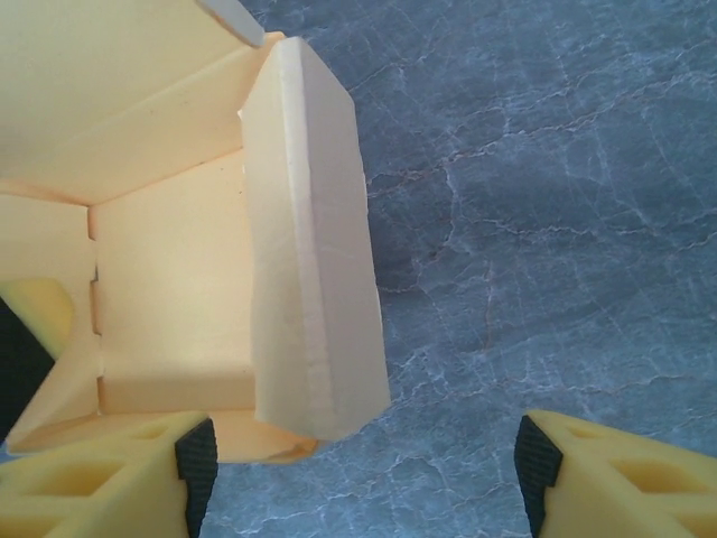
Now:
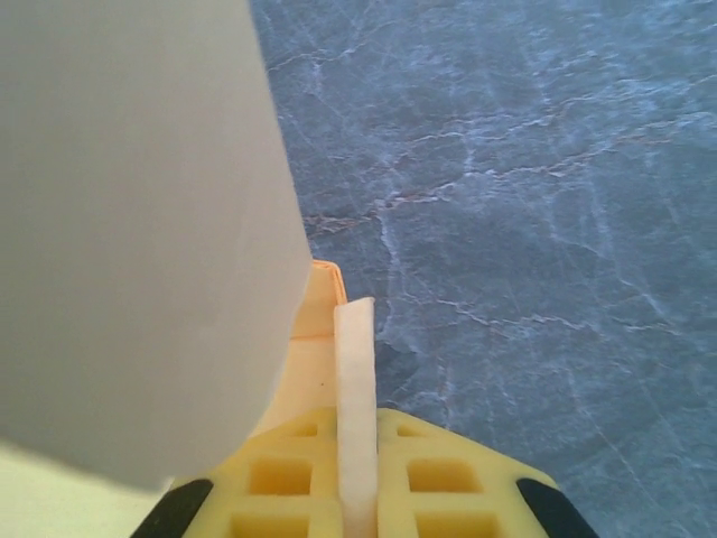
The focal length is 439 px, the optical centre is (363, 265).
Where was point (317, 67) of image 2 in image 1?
[401, 71]
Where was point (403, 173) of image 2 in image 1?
[461, 138]
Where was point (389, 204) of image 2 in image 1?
[451, 159]
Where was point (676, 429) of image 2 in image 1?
[650, 298]
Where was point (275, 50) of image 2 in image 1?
[373, 63]
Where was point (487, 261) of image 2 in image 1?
[518, 192]
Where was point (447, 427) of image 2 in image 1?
[489, 298]
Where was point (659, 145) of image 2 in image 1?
[653, 100]
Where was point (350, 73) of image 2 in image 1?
[423, 73]
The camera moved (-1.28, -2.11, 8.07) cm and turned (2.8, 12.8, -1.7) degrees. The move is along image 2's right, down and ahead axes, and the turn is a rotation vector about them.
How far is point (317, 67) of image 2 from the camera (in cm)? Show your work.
Match in image 1: (401, 71)
Lens distortion: small
Corrected for the turn = (401, 71) rotated by (-2.8, -12.8, 1.7) degrees = (308, 95)
Shift in y = 95 - 67 = 28 px
Pixels from centre = 95 - 265 = -170 px
Depth = (focal length * move down - pixels from centre * move ahead) / shift = (439 * (-2.11) - (-170) * 8.07) / 28 = (-926.29 - (-1371.9)) / 28 = 445.61 / 28 = 15.9 cm
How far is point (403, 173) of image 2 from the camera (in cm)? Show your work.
Match in image 1: (461, 138)
Lens distortion: small
Corrected for the turn = (461, 138) rotated by (-2.8, -12.8, 1.7) degrees = (364, 165)
Shift in x = 364 - 403 = -39 px
Pixels from centre = 364 - 363 = 1 px
Depth = (focal length * move right - pixels from centre * move ahead) / shift = (439 * (-1.28) - 1 * 8.07) / (-39) = (-561.92 - 8.07) / (-39) = -569.99 / (-39) = 14.6 cm
